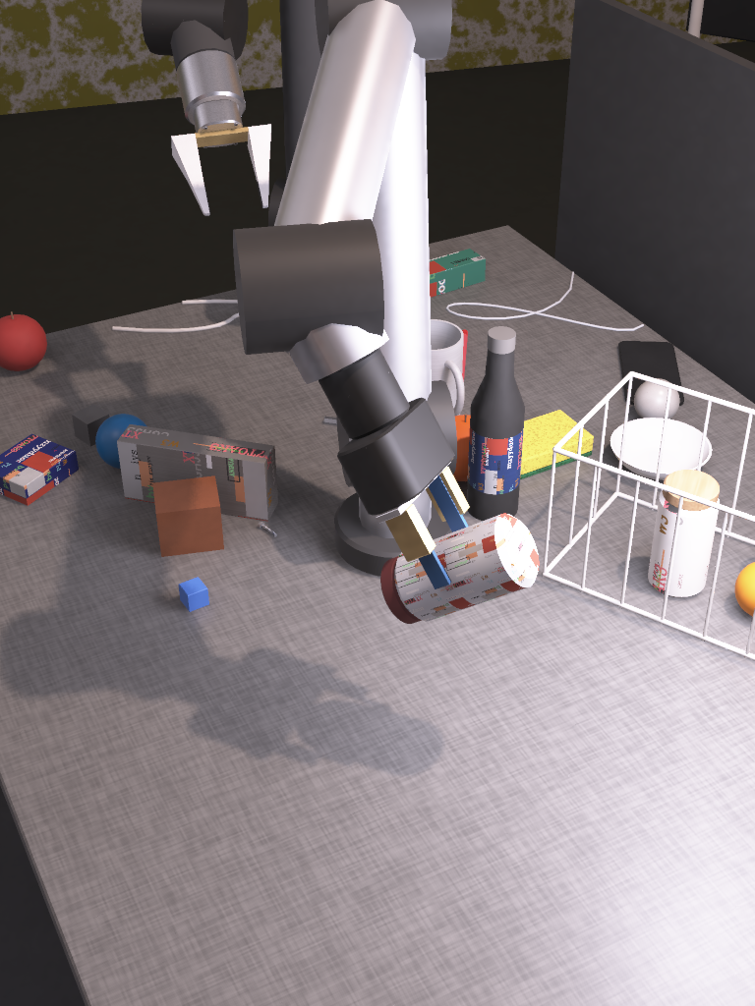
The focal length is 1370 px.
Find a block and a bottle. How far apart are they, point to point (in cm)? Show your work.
Block: pixel (194, 594), depth ≈ 143.9 cm
Bottle: pixel (495, 432), depth ≈ 149.9 cm
Difference across the image ≈ 36.6 cm
Depth difference = 149.9 - 143.9 = 6.0 cm
Straight-line distance = sqrt(difference across the image^2 + depth difference^2) = sqrt(36.6^2 + 6.0^2) = 37.1 cm
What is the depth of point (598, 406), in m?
1.455
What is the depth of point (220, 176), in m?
4.149
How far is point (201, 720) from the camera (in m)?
1.321
